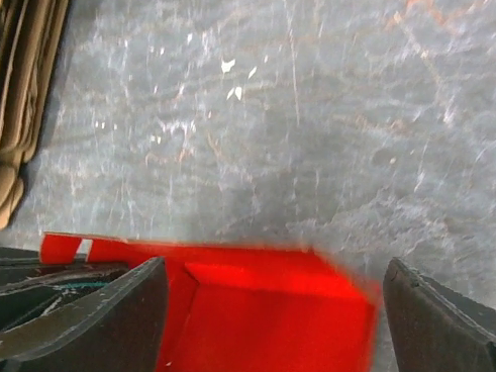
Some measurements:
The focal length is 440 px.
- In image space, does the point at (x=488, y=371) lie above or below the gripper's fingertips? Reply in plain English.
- The point at (x=488, y=371) appears below the gripper's fingertips in the picture.
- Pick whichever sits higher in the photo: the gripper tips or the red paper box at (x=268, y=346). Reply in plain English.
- The gripper tips are higher in the photo.
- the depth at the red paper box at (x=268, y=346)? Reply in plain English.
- 257 mm from the camera.
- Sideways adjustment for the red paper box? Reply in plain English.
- Probably 5 mm left.
